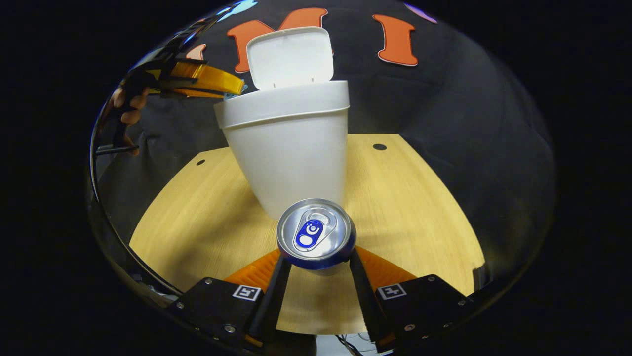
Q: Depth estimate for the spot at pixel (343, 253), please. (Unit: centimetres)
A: approx. 10.4 centimetres
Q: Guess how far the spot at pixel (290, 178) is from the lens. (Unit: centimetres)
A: approx. 23.5 centimetres
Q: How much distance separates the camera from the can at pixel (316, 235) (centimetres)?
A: approx. 10.6 centimetres
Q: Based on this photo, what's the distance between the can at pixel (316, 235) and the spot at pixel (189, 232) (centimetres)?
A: approx. 41.7 centimetres
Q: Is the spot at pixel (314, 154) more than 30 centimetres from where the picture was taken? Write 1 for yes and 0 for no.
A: 0
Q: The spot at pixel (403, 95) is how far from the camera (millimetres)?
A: approx. 444 millimetres
